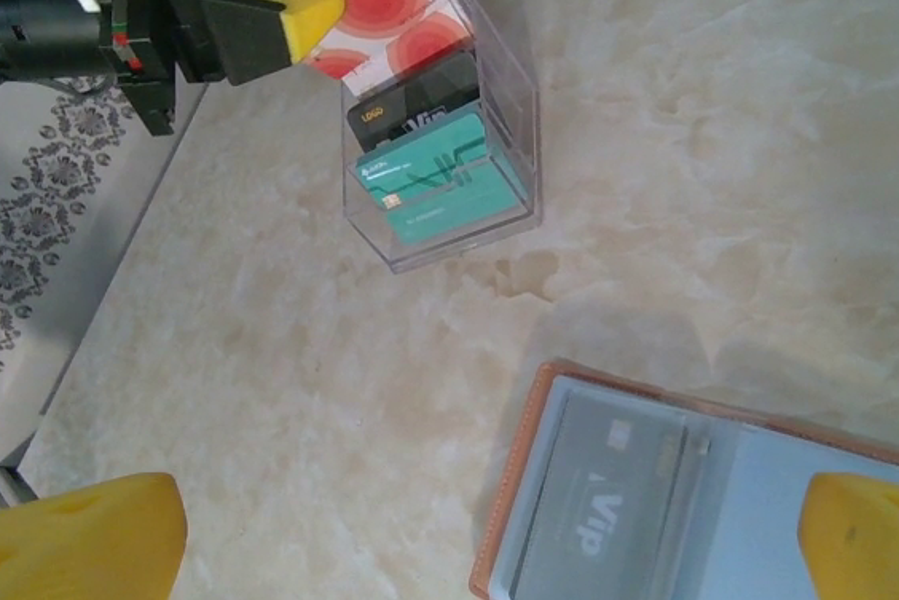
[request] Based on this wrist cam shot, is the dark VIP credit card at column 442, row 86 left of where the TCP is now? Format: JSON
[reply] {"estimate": true}
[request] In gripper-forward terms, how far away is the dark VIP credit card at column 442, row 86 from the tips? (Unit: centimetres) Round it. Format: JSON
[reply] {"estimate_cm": 28}
